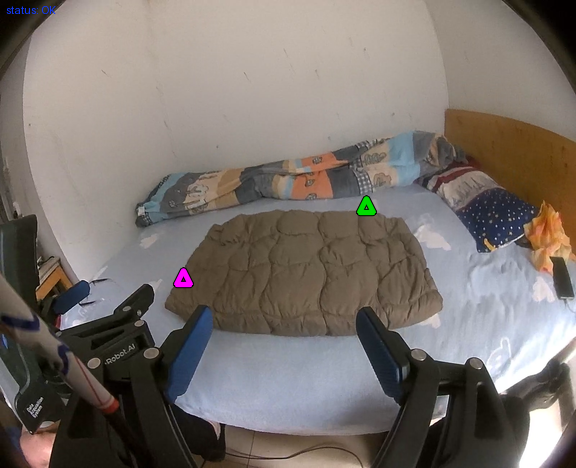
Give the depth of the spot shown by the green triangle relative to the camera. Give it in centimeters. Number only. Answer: 81.0
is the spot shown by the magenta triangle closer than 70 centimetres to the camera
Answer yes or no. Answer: yes
